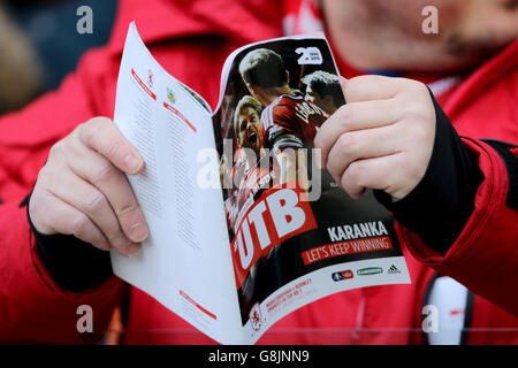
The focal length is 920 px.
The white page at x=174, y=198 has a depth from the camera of 73 centimetres.
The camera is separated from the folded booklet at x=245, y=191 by 72 centimetres.
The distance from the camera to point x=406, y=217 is 69 centimetres.
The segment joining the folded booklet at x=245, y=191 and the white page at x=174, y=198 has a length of 6 centimetres.
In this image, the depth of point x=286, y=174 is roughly 71 centimetres.
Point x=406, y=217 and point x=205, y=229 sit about 16 centimetres from each other.
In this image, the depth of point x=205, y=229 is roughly 73 centimetres.
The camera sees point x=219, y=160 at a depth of 72 centimetres.
